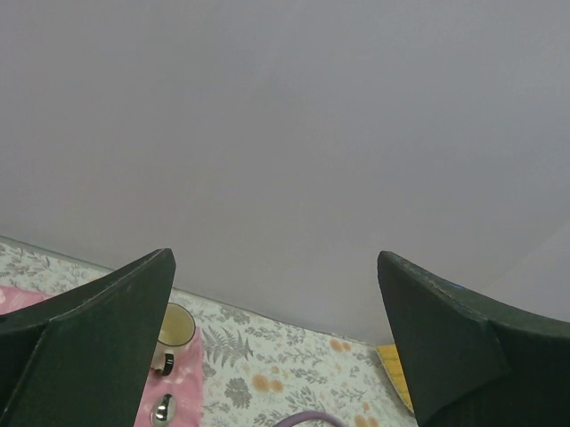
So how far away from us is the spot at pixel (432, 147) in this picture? 69.8 cm.
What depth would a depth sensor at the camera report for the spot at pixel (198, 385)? 62.5 cm.
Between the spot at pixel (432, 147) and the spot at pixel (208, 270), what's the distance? 55.0 cm.
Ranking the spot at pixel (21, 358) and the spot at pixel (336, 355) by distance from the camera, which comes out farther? The spot at pixel (336, 355).
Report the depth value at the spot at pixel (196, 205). 70.9 cm.
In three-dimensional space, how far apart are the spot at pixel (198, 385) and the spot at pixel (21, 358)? 63.5 cm.
